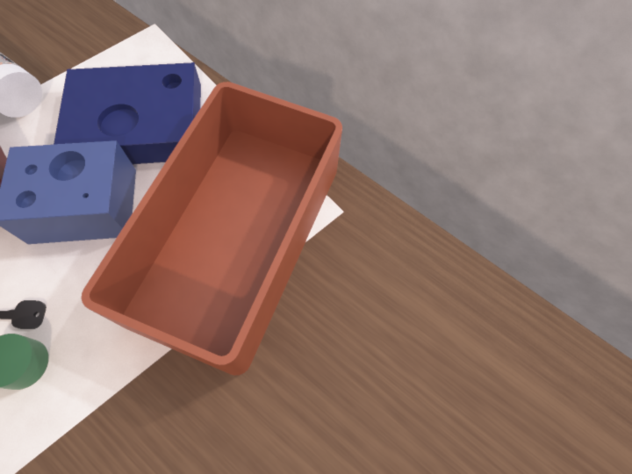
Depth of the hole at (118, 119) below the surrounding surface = 0.3 inches
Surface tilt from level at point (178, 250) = 0°
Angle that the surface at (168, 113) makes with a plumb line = 90°
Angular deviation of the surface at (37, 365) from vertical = 0°
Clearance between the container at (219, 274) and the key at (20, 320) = 2.2 inches
